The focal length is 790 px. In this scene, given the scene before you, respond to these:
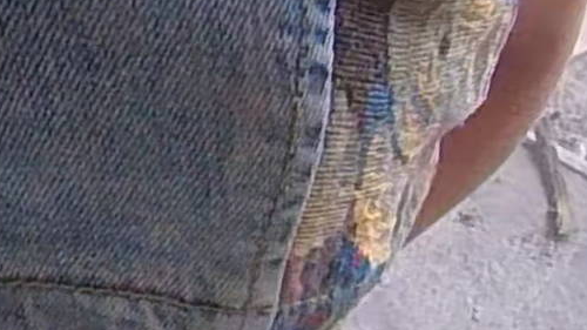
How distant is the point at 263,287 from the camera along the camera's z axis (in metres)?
0.14

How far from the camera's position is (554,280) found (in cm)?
59.2

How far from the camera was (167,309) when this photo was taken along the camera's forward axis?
13.3cm

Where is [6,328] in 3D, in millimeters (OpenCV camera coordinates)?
(-46, 26, 124)

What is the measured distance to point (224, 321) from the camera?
5.38 inches

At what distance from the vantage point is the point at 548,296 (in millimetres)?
578

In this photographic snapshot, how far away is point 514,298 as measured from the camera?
58.1cm

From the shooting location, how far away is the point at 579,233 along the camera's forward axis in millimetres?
623

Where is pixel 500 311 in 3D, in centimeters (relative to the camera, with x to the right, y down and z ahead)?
(14.5, 10.4, 57.1)

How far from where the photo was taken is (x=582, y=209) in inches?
25.62

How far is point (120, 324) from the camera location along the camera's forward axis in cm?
13.2
